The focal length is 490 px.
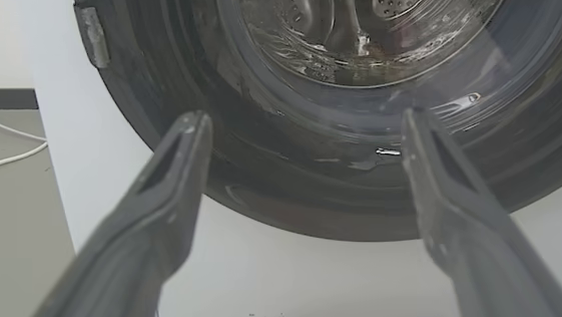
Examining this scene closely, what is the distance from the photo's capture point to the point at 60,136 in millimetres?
449

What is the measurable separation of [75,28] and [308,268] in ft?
1.150

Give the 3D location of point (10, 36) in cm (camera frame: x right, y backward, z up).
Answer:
(-54.8, -100.7, 24.8)

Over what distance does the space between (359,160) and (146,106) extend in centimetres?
20.0

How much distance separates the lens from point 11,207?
87.9cm

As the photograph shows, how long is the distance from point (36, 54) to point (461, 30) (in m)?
0.373

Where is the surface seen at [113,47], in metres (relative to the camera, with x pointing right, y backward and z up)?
(-0.122, -0.362, 0.082)

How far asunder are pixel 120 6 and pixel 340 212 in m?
0.272

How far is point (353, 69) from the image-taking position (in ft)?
1.546

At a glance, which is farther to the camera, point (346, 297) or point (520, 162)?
point (346, 297)

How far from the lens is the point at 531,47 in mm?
413

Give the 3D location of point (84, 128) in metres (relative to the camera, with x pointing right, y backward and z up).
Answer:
(-0.173, -0.447, 0.027)

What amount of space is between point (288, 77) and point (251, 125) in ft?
0.189

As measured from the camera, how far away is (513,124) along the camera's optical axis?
437mm

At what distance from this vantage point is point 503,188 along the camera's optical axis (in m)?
0.453

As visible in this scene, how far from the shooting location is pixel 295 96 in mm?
461

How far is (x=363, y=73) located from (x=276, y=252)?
219mm

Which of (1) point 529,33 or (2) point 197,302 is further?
(2) point 197,302

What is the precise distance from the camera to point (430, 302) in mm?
625

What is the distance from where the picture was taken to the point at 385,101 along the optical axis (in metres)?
0.478

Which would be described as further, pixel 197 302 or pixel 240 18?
pixel 197 302
